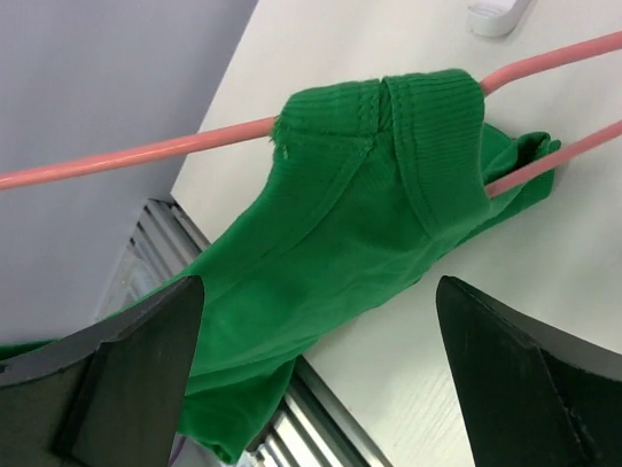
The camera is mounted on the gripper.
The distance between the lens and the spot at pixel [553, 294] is 11.5 inches.
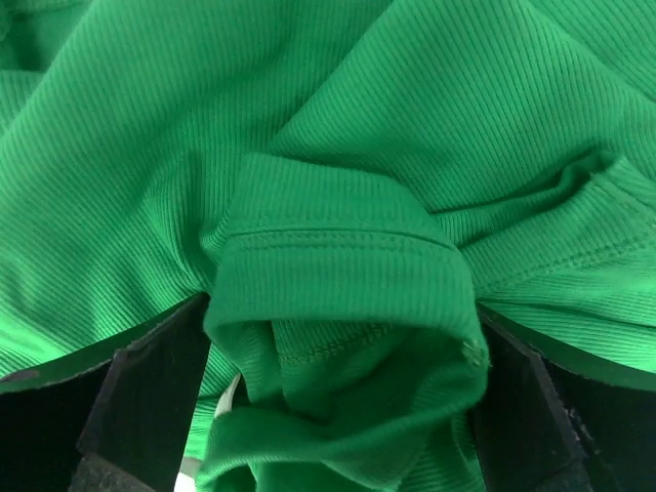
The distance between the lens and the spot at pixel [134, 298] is 5.4 inches.
